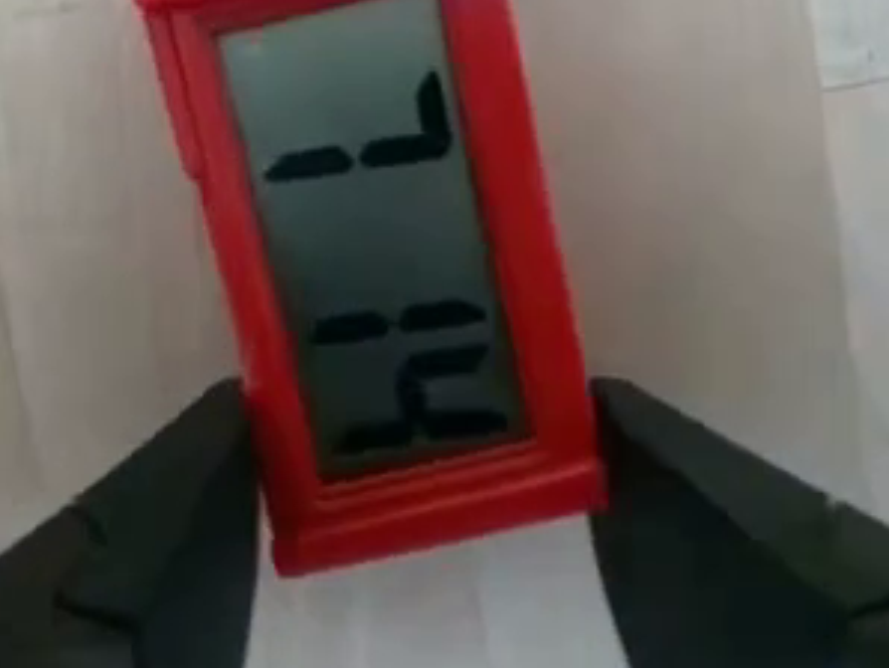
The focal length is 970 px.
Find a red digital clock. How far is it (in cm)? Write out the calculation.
Position in the image: (329, 22)
Endpoints: (219, 268), (545, 192)
Size in pixels = sqrt((545 - 219)^2 + (268 - 192)^2) = 335 px
True size: about 3.2 cm
Distance from the camera = focal length * true size / size in pixels = 970 * 3.2 / 335 = 9.3 cm
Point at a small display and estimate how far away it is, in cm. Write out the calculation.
Position in the image: (341, 87)
Endpoints: (325, 13), (427, 454)
Size in pixels = sqrt((427 - 325)^2 + (454 - 13)^2) = 453 px
True size: about 4.5 cm
Distance from the camera = focal length * true size / size in pixels = 970 * 4.5 / 453 = 9.6 cm
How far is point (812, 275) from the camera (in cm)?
10.7
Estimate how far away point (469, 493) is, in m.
0.095
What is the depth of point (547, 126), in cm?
10.5
